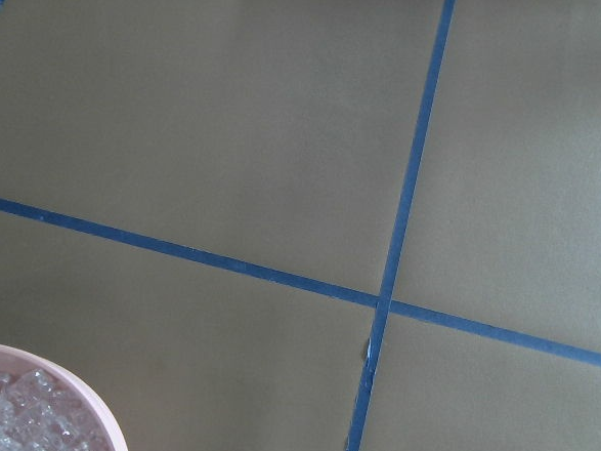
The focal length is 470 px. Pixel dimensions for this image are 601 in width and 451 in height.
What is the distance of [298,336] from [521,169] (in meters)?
0.242

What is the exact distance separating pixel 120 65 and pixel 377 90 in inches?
9.06

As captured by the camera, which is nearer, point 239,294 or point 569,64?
point 239,294

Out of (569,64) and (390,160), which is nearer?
(390,160)

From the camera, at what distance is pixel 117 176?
39.7 centimetres

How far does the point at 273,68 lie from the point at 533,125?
239 mm

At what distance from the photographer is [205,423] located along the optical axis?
0.358 meters

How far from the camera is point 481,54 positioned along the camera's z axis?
1.443 ft

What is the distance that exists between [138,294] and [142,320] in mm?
21

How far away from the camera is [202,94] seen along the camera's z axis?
1.369 ft

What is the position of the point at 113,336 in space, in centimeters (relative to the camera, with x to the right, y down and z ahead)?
(-14.7, 8.7, 36.8)

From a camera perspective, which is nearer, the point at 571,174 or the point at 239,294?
the point at 239,294

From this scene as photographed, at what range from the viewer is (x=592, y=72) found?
44.2 cm

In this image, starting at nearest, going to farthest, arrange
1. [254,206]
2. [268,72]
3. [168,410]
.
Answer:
[168,410] < [254,206] < [268,72]

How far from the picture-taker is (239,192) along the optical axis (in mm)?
399

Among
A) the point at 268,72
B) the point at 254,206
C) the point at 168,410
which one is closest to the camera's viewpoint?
the point at 168,410

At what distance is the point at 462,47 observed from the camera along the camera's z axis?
44.0 cm

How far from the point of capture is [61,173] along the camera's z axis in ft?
1.296

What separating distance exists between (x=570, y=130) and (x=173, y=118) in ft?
1.160

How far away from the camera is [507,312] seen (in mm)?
389

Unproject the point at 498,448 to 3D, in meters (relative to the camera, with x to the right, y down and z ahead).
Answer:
(0.152, 0.172, 0.365)

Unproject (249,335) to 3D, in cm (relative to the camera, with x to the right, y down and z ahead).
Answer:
(-4.1, 8.7, 37.4)

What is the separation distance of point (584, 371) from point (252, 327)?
269mm
